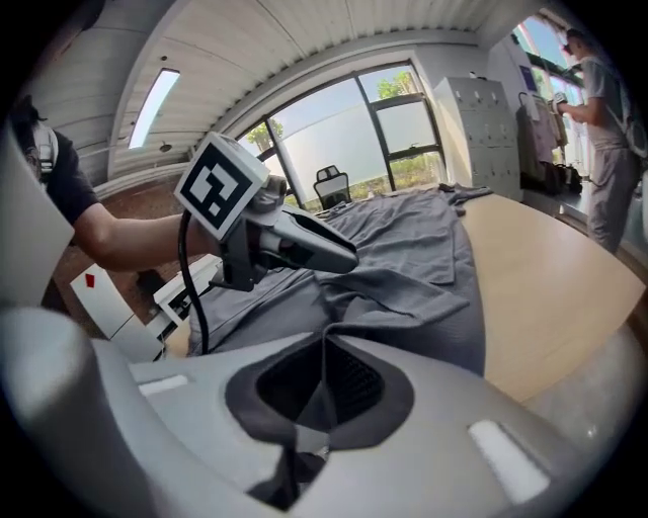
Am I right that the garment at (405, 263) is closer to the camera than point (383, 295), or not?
no
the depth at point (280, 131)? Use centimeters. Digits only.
218.9
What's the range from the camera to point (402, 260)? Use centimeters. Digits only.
23.9
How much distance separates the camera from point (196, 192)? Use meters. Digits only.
0.092
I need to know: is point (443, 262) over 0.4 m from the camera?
no
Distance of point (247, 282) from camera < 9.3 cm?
no
